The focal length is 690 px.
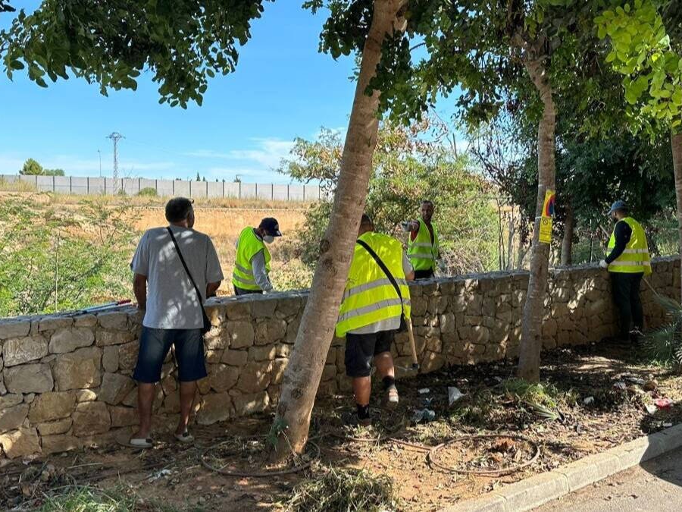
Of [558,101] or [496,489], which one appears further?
[558,101]

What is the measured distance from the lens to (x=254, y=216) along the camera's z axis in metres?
41.4

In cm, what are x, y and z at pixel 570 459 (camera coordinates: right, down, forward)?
(164, 145, 488)

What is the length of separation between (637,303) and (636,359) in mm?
1387

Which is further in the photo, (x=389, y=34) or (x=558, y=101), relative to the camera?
(x=558, y=101)

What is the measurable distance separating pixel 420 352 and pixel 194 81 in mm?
3660

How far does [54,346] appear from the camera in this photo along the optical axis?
4.82 meters

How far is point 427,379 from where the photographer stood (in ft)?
22.9

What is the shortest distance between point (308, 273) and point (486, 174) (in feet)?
14.6

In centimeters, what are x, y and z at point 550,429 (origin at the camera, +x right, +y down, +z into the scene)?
(167, 139, 547)

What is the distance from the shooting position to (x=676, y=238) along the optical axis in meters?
13.5

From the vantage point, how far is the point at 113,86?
4.46 meters

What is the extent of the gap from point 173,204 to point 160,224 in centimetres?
2414

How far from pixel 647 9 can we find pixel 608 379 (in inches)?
185

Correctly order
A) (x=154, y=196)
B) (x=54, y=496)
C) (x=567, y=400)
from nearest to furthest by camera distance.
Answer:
(x=54, y=496) → (x=567, y=400) → (x=154, y=196)

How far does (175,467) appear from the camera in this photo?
15.1 feet

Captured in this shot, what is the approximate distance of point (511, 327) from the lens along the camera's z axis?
799 cm

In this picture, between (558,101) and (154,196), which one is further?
(154,196)

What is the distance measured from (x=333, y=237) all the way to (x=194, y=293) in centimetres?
120

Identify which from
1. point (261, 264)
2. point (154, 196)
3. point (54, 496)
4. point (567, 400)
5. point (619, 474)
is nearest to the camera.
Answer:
point (54, 496)

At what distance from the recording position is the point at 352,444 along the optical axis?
5.09 meters

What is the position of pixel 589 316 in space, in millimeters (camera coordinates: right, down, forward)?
(3260, 794, 8947)

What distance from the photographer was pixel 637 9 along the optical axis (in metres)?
3.25
